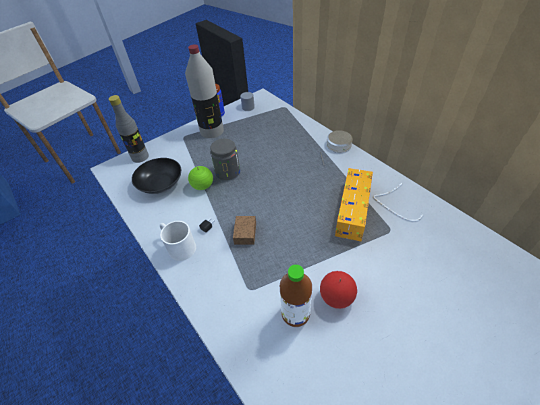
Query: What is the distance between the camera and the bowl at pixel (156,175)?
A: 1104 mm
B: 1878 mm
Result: A
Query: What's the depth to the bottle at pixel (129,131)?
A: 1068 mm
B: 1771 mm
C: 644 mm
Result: A
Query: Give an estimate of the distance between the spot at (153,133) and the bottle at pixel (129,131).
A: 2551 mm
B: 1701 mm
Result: B
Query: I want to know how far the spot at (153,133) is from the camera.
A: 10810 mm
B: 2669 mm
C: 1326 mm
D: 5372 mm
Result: B
